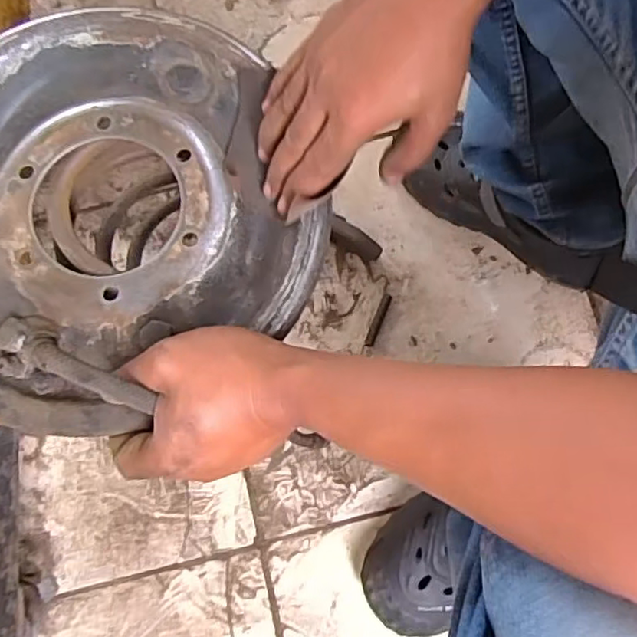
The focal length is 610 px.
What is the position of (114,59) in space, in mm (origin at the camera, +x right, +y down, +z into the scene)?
(-134, -175, 413)

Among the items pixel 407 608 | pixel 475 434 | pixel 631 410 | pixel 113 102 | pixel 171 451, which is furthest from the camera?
pixel 407 608

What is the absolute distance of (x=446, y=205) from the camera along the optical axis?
0.633 meters

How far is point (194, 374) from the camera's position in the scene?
1.068 feet

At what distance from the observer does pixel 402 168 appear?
0.362m

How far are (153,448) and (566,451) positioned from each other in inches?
8.35

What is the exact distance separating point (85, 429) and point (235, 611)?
14.95 inches

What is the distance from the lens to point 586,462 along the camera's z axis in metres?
0.218

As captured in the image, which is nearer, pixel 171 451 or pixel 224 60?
pixel 171 451

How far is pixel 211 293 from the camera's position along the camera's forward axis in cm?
38.8

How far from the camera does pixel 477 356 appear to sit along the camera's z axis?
650mm

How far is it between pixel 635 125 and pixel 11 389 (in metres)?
0.397

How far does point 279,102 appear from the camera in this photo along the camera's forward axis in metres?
0.365

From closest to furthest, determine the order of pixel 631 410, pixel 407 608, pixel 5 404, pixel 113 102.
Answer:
pixel 631 410 → pixel 5 404 → pixel 113 102 → pixel 407 608

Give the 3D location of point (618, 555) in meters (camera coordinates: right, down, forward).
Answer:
(0.102, 0.079, 0.204)

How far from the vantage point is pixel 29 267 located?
15.25 inches

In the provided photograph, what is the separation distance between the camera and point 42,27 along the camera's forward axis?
40.5 centimetres

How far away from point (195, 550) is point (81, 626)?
0.434ft

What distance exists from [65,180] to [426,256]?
0.386 m

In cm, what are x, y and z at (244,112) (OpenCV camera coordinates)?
(-4.7, -13.6, 39.7)

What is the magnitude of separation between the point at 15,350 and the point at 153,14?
0.751 feet

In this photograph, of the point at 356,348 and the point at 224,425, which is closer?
the point at 224,425
